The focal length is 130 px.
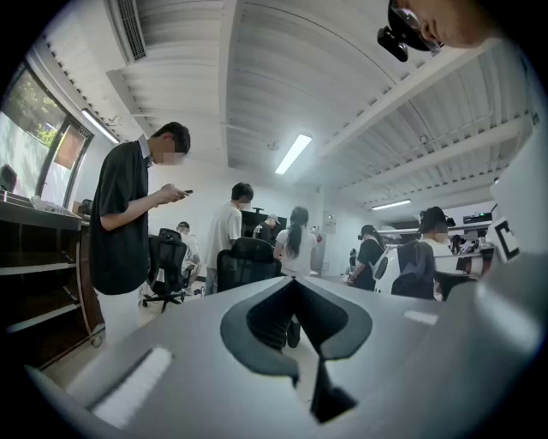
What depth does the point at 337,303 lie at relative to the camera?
0.208 ft

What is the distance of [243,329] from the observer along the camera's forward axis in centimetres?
4.6

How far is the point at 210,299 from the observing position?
68mm

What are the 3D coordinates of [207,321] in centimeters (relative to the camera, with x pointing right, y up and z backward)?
(-3.4, -5.2, -4.8)

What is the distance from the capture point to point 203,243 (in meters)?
3.02

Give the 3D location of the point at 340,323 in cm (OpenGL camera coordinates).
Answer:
(3.7, -6.3, -5.8)

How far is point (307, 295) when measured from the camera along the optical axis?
0.289 ft

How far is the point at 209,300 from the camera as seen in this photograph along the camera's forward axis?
0.07 m

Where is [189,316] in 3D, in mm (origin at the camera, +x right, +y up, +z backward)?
(-46, -53, -49)

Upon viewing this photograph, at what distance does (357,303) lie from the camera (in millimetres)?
59

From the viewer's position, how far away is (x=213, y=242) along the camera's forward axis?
1269 millimetres

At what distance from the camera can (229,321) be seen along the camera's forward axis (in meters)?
0.05
